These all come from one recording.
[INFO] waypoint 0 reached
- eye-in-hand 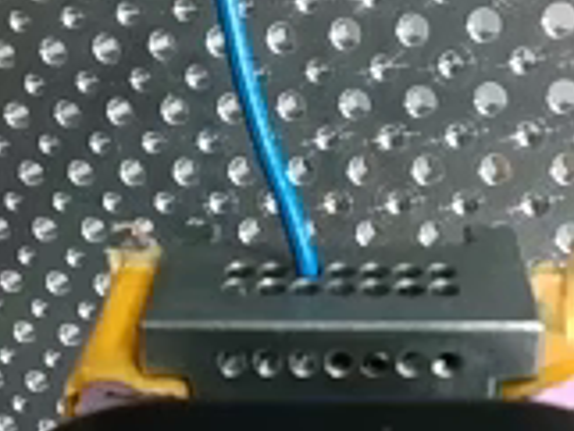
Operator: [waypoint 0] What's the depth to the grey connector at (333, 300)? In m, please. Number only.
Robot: 0.112
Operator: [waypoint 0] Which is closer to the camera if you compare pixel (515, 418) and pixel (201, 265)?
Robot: pixel (515, 418)
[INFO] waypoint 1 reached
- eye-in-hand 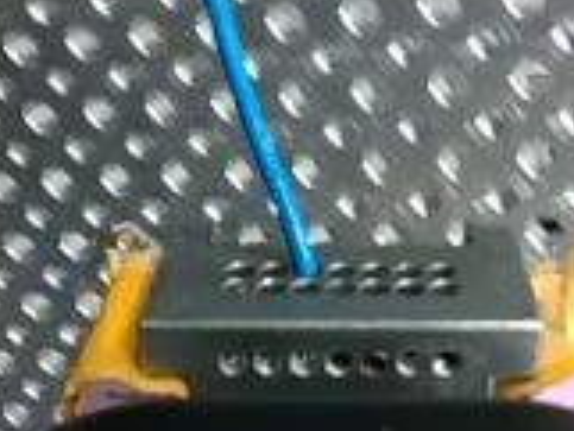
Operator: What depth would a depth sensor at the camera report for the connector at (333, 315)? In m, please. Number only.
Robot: 0.111
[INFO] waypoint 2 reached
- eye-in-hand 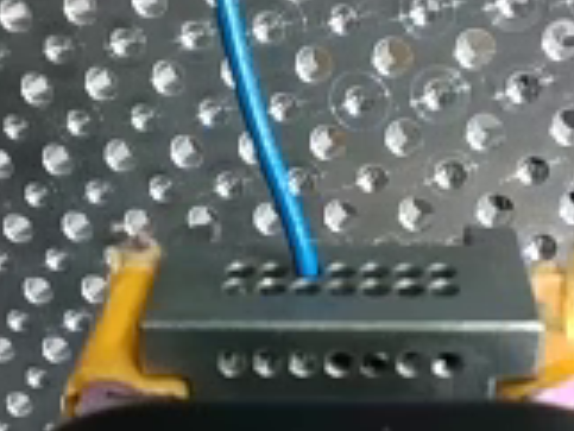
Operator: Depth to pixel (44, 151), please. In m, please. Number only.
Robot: 0.300
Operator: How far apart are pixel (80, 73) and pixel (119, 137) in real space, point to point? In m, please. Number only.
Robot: 0.019
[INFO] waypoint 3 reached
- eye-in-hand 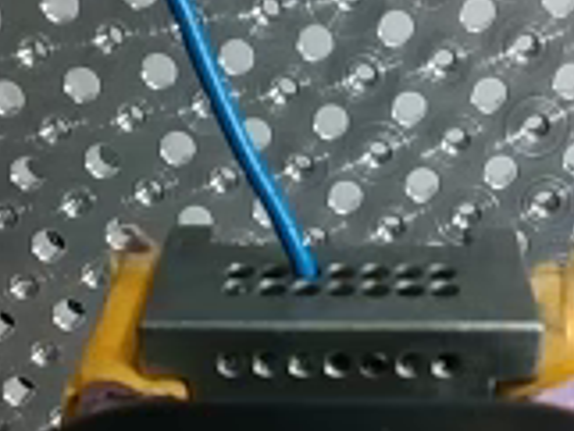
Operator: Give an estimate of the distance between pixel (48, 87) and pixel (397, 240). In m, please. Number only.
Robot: 0.104
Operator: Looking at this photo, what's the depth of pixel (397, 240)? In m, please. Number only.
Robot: 0.305
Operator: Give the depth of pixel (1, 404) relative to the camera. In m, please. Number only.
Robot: 0.306
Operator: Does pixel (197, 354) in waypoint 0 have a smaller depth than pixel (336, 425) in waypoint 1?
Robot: No.
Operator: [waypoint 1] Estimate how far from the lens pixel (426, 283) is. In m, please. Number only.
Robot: 0.116
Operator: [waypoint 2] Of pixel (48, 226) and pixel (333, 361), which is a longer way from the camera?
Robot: pixel (48, 226)
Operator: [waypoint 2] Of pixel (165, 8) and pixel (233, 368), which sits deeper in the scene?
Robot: pixel (165, 8)
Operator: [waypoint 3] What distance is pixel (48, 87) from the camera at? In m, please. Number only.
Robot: 0.283
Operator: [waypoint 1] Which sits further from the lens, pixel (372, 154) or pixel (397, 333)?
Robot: pixel (372, 154)
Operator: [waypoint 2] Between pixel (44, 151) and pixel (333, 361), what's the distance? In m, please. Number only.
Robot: 0.205
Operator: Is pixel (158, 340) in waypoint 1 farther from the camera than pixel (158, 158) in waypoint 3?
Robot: No.
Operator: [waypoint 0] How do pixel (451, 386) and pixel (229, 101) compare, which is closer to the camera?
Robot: pixel (451, 386)
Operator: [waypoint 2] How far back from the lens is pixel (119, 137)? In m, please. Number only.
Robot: 0.289
